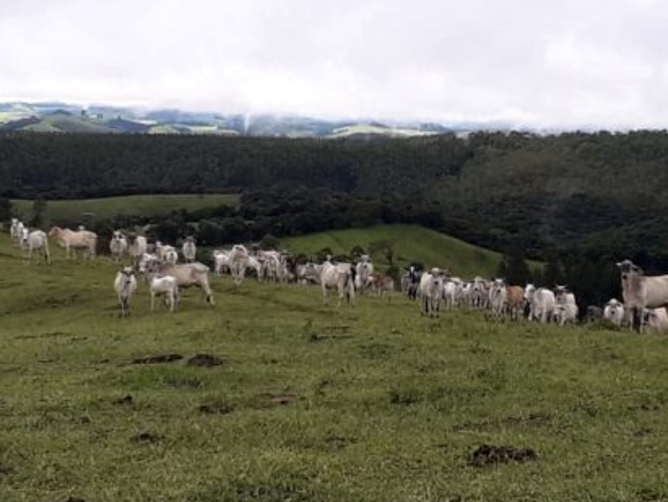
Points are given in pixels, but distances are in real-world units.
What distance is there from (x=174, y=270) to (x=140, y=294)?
2131mm

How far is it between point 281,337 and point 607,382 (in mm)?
8797

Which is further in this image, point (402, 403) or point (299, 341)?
point (299, 341)

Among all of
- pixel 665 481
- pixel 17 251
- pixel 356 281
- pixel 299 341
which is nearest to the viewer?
pixel 665 481

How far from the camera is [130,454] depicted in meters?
12.3

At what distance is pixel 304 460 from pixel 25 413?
551 cm

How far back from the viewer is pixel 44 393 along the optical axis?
53.9 ft

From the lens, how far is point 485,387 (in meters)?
16.0

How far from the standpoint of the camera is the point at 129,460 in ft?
39.5

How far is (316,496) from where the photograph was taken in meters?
10.3

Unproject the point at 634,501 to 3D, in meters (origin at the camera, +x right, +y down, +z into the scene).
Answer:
(3.21, 2.67, 9.83)

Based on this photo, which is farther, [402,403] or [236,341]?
[236,341]

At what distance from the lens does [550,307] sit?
32919 millimetres

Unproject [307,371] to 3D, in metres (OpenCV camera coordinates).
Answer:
(-0.47, 2.27, 17.98)

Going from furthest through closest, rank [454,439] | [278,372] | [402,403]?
[278,372] → [402,403] → [454,439]

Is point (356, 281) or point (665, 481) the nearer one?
point (665, 481)

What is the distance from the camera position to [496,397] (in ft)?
50.5

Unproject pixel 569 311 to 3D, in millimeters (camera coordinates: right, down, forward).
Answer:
(8322, 2125, 32970)

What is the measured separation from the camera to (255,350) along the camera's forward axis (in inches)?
807

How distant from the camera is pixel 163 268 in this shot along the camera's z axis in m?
32.1

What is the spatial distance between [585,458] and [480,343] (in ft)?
30.8

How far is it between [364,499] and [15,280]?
1090 inches

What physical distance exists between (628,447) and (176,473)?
225 inches
